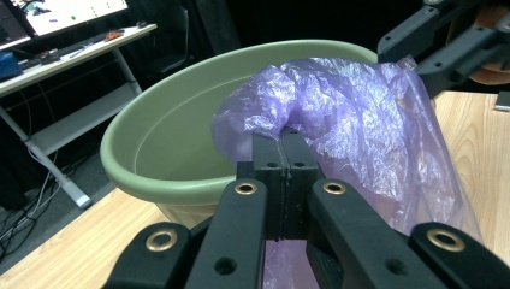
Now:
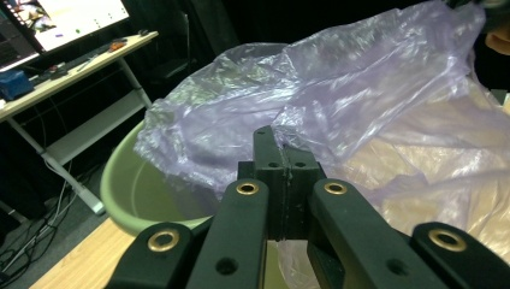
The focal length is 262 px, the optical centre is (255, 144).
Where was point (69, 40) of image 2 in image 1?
[63, 26]
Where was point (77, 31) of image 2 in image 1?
[73, 18]
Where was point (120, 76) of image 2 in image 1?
[115, 67]
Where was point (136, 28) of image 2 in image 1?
[134, 19]
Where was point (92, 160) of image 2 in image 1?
[78, 152]
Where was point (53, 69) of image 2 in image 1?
[44, 54]
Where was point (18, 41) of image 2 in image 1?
[9, 23]
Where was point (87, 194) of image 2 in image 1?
[71, 187]
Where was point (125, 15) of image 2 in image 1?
[124, 5]
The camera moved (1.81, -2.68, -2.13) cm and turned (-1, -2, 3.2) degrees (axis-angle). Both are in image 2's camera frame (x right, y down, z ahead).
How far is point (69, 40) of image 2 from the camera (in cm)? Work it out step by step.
Same point in image 1: (63, 26)
Lens distortion: small
With the camera's turn undone = (63, 26) rotated by (1, 2, -3.2) degrees = (69, 34)
Shift in y = 34 - 40 = -6 px, too small to triangulate
Estimated depth ≈ 162.0 cm
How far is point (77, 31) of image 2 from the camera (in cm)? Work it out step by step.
Same point in image 1: (73, 18)
Lens distortion: small
With the camera's turn undone = (73, 18) rotated by (1, 2, -3.2) degrees = (78, 25)
Shift in y = 25 - 31 = -6 px, too small to triangulate
Estimated depth ≈ 164.7 cm
